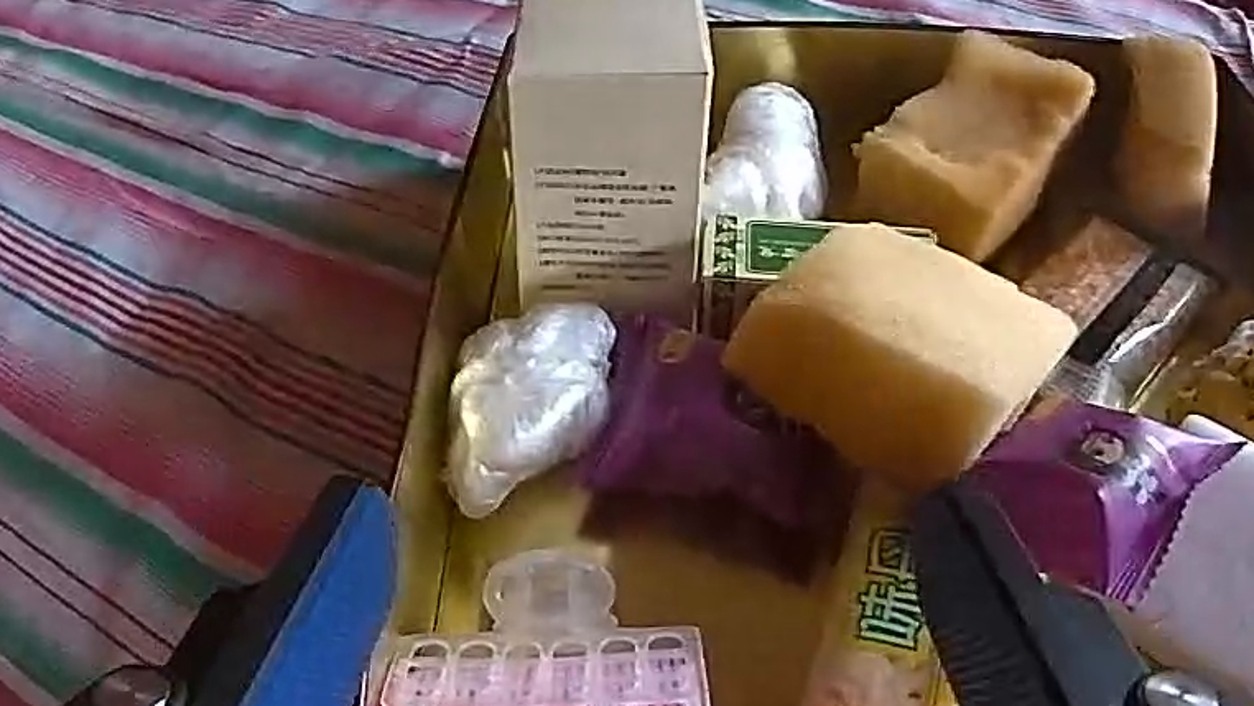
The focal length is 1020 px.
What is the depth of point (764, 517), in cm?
25.6
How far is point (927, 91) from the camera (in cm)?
36.5
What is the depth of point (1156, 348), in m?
0.279
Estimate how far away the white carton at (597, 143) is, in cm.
25.4
